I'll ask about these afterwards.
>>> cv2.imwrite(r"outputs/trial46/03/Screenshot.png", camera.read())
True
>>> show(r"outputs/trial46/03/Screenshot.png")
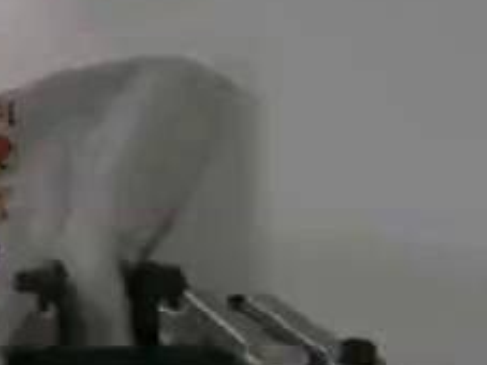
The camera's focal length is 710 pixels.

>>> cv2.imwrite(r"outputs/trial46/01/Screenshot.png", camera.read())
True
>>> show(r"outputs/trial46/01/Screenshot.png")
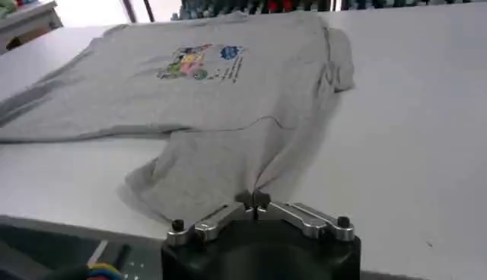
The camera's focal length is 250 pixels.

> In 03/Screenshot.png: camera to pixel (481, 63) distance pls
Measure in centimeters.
Its depth is about 23.9 centimeters.
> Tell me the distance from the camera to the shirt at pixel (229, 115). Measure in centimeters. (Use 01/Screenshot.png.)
That's 34.5 centimeters.
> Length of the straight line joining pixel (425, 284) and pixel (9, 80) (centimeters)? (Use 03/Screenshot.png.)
Just about 24.2 centimeters.
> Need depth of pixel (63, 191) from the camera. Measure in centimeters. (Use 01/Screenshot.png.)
Around 28.3 centimeters.
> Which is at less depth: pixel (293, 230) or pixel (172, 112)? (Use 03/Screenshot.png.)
That's pixel (293, 230).
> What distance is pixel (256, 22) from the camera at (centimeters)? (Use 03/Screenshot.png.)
The depth is 30.0 centimeters.
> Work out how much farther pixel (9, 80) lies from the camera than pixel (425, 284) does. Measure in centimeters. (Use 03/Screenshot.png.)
Close to 15.9 centimeters.
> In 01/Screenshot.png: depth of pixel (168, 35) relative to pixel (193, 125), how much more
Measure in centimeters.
Approximately 28.3 centimeters.
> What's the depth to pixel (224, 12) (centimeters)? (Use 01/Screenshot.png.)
That's 142.1 centimeters.
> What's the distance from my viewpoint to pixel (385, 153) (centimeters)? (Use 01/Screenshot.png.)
Maybe 26.8 centimeters.
